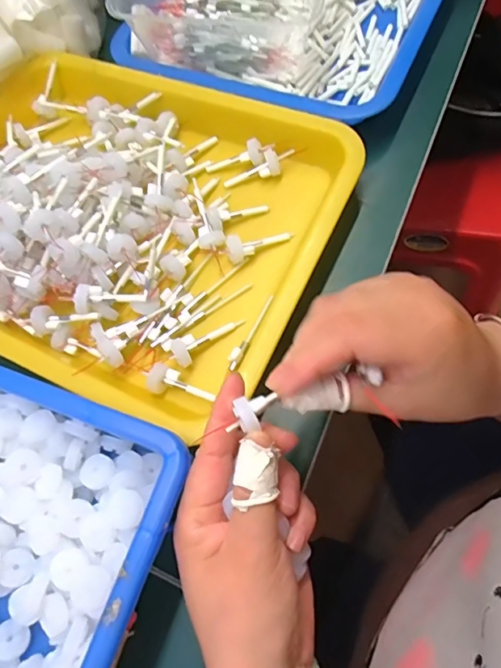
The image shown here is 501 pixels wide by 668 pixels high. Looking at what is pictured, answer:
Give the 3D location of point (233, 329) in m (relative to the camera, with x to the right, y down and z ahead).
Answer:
(-0.012, -0.003, 0.336)

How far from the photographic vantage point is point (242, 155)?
0.376 m

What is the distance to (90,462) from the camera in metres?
0.293

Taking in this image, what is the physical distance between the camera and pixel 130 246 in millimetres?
333

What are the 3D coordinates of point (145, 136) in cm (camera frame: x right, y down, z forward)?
(-8.7, -16.4, 38.8)

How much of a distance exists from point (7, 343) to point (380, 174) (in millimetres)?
303

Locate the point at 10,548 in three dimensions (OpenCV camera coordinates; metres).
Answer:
(-0.145, 0.130, 0.284)

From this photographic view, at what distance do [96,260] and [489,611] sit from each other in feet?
1.026

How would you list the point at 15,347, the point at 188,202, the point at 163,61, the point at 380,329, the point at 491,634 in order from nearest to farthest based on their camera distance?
the point at 380,329 < the point at 491,634 < the point at 15,347 < the point at 188,202 < the point at 163,61

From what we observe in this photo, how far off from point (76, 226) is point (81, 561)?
8.48 inches

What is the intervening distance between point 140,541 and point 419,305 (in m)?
0.179

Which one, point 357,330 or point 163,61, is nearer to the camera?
point 357,330

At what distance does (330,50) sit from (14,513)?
1.438 ft

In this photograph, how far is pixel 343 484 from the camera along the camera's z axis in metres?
0.847

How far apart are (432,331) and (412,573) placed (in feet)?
0.765

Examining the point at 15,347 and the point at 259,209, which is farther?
the point at 259,209

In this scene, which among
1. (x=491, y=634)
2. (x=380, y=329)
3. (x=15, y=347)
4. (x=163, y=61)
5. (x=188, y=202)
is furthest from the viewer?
(x=163, y=61)

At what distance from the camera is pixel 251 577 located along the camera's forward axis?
218mm

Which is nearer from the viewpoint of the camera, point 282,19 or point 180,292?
point 180,292

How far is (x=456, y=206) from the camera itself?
0.635m

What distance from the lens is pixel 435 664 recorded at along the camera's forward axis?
0.249m

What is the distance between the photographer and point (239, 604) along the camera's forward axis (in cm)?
21.6

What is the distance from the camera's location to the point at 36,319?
0.331 meters
